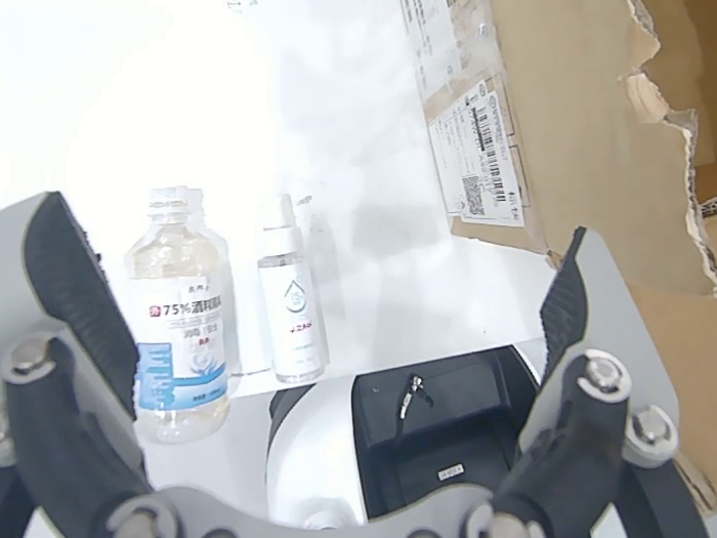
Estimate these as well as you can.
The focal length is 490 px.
Which direction, right or left, gets the slimmer white spray bottle at (292,315) over to the large bottle at (174,265)?
left

is a 6.3 centimeters opening between the fingers wide enough for the slimmer white spray bottle at (292,315)?
Yes

